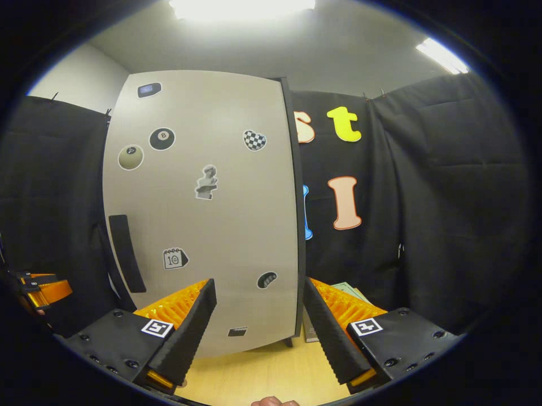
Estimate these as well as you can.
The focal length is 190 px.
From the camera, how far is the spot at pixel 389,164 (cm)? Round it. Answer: 86 centimeters
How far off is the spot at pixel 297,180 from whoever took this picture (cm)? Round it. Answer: 36 centimeters
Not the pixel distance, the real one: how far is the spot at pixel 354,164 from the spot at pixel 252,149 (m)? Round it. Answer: 0.80 meters
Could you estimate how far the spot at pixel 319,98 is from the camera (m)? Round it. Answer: 0.95 meters
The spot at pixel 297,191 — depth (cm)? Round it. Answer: 36 centimeters
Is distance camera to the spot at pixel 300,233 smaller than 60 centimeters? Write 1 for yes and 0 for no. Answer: 1
